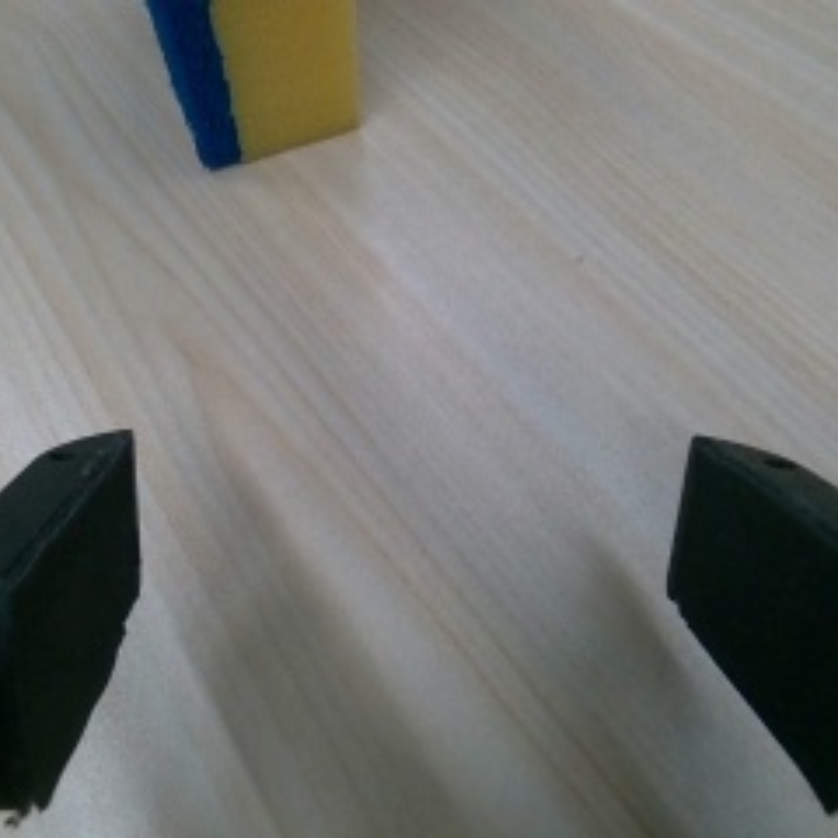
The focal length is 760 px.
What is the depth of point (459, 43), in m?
0.17
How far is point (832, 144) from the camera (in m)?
0.15
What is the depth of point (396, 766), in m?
0.11
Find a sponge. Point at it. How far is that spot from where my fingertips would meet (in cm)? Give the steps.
Where the fingertips would meet: at (390, 462), depth ~ 11.2 cm
Sponge: at (263, 54), depth ~ 13.6 cm
Ahead = object depth - fingertip depth = 13.6 - 11.2 = 2.4 cm
Right of the fingertips ~ -2.1 cm
Down from the fingertips ~ -7.2 cm
Straight-line distance = sqrt(ahead**2 + right**2 + down**2) = sqrt(2.4**2 + (-2.1)**2 + (-7.2)**2) = 7.9 cm
